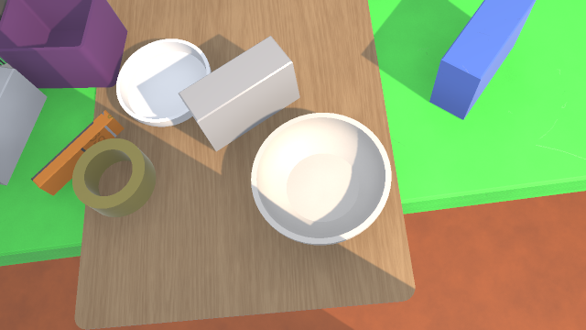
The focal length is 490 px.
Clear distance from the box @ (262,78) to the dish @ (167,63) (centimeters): 0.6
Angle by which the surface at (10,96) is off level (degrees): 90
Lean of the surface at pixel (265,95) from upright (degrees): 0
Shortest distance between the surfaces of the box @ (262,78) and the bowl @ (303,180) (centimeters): 2.2
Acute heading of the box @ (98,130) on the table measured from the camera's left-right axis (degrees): 48
